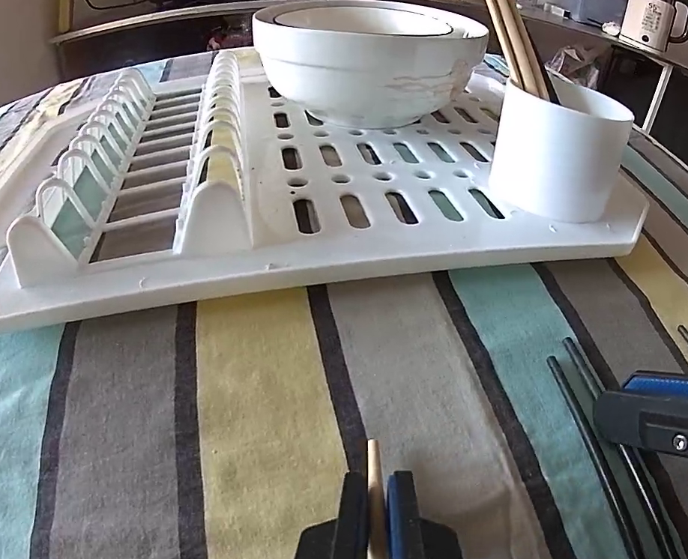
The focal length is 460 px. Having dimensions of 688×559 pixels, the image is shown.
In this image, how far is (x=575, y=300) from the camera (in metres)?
0.188

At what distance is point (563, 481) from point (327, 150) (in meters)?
0.219

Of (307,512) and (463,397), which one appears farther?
(463,397)

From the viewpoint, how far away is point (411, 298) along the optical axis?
0.181m

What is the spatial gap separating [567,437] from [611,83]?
173.6 cm

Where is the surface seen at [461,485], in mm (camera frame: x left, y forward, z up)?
(-34, 122, -60)

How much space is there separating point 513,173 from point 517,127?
0.025 metres

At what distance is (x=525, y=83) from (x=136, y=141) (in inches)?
9.47

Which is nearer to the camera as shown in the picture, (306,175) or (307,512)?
(307,512)

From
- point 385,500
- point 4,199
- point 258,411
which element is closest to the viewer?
point 385,500

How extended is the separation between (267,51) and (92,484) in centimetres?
24.5

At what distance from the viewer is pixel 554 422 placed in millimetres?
140

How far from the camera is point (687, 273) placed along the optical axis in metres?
0.218

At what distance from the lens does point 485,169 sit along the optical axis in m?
0.257

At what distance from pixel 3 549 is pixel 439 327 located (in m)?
0.174

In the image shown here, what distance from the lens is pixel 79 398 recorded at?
140mm

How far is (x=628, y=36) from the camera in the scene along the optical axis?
1.026 meters

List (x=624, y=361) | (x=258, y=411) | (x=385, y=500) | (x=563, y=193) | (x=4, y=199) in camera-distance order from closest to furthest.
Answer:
(x=385, y=500), (x=258, y=411), (x=624, y=361), (x=563, y=193), (x=4, y=199)

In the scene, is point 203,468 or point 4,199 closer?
point 203,468

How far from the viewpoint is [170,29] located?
44.59 inches

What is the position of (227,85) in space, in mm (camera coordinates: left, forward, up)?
(78, 286, 133)

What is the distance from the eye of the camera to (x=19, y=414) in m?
0.133

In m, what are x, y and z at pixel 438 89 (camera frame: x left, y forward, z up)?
(-0.054, 0.259, 0.117)
